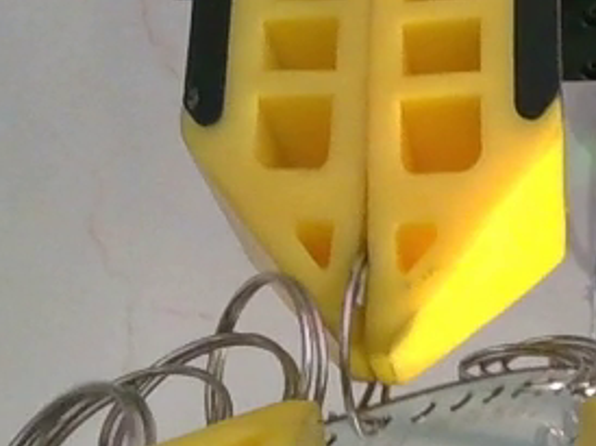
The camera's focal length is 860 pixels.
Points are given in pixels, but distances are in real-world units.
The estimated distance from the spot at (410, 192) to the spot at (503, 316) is 35.1 centimetres.
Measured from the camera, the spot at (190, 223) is 46.5 centimetres away.
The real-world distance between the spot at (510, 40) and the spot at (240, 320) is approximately 33.8 centimetres.
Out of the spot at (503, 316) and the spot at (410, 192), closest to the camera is the spot at (410, 192).
